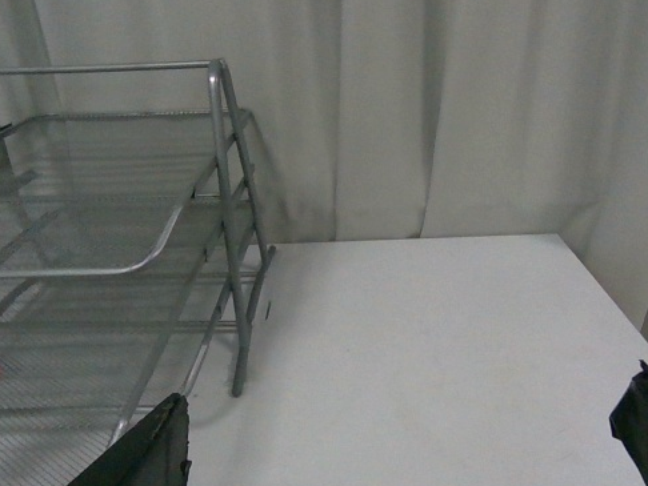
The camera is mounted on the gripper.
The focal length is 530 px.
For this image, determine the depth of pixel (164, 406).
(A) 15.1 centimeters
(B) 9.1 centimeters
B
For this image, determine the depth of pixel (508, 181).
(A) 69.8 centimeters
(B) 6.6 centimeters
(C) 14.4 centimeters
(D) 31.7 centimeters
A
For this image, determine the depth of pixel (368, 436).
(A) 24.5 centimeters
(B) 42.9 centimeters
B
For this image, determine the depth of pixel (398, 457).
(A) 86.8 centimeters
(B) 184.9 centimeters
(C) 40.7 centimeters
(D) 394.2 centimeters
C
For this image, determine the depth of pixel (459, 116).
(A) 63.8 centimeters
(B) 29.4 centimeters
A
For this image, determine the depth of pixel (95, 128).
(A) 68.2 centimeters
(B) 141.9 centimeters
A
